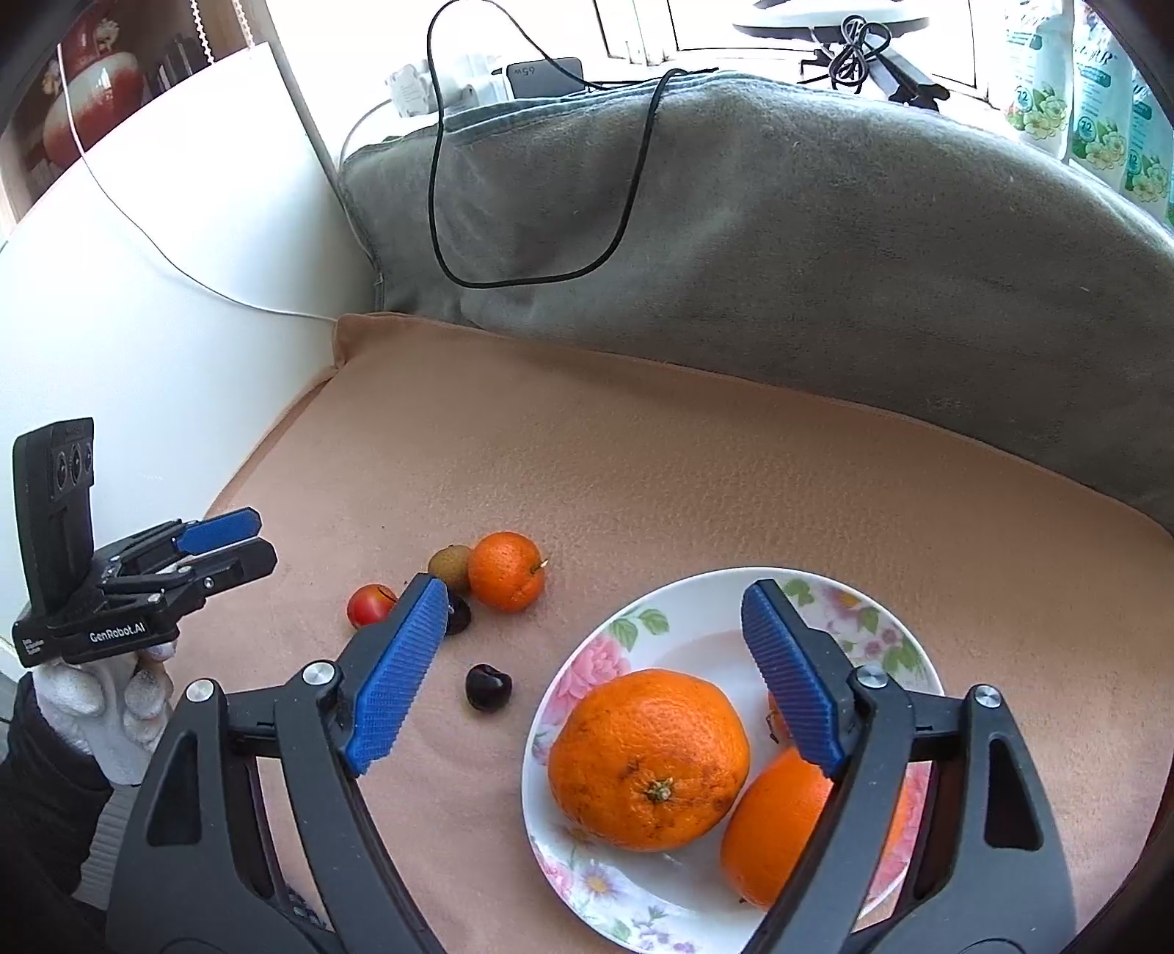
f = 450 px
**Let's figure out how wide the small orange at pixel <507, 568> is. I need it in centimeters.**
Around 3.9 cm.

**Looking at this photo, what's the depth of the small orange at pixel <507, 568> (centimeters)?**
Around 21.4 cm.

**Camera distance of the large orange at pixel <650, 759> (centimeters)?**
Around 11.9 cm.

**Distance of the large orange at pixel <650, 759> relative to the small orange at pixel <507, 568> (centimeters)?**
Around 11.9 cm.

